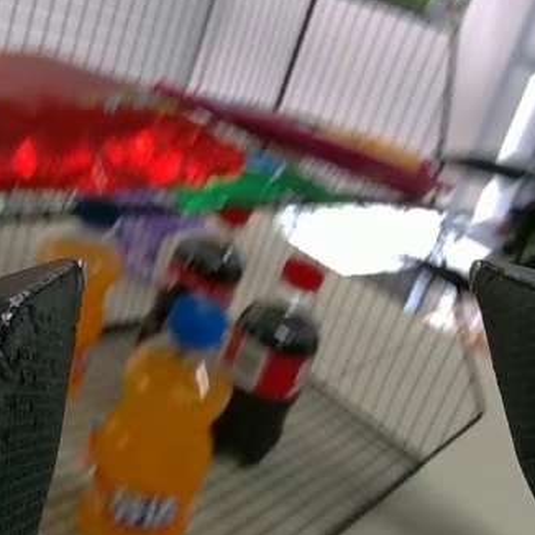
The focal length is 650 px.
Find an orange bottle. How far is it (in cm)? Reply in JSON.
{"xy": [151, 448], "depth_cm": 30.4}
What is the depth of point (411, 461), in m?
0.529
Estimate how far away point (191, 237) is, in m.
0.484
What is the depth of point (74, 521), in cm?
35.7
